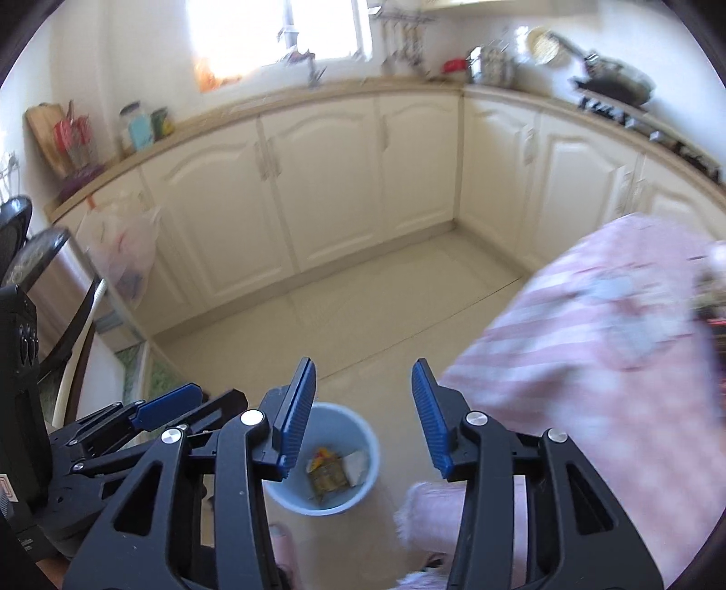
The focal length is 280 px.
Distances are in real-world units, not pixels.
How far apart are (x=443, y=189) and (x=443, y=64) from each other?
0.979 meters

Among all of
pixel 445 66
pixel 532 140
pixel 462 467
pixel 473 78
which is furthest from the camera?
pixel 445 66

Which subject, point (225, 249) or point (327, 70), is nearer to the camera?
point (225, 249)

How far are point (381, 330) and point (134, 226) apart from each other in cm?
93.3

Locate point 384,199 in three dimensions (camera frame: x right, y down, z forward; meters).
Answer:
(0.096, -0.409, 1.143)

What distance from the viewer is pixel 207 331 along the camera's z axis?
1.093m

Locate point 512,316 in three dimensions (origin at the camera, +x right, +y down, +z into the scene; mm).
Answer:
(132, 19, 221)

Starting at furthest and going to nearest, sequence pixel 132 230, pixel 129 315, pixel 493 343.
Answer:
1. pixel 132 230
2. pixel 129 315
3. pixel 493 343

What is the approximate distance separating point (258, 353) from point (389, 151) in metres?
0.937

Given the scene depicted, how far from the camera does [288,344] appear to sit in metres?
1.019

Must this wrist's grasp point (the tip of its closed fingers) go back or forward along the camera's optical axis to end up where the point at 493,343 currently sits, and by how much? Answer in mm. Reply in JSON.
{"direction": "forward", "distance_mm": 114}

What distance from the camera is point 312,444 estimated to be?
63.9 cm

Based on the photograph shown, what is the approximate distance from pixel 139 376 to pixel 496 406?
76.1 centimetres

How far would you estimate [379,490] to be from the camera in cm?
61.9

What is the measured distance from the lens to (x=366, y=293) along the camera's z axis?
117.5 cm

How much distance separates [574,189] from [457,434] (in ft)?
3.367

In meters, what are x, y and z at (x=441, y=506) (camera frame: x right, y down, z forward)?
(0.087, 0.231, 0.233)

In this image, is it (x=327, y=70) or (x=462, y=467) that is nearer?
(x=462, y=467)

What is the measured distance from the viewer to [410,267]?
1269 millimetres

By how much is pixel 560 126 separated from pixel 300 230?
1.049 m

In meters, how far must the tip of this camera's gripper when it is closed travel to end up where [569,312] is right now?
0.134

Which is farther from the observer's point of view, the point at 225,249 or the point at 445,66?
the point at 445,66

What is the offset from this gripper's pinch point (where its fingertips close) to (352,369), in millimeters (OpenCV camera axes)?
(-32, 212, 790)

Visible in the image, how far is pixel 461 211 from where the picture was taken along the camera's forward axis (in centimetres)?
134.9

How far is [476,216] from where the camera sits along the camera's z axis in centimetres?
125.2

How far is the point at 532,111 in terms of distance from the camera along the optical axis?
2.302 ft

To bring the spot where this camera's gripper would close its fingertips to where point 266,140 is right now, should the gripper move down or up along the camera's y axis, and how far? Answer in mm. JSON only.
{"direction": "up", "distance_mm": 548}
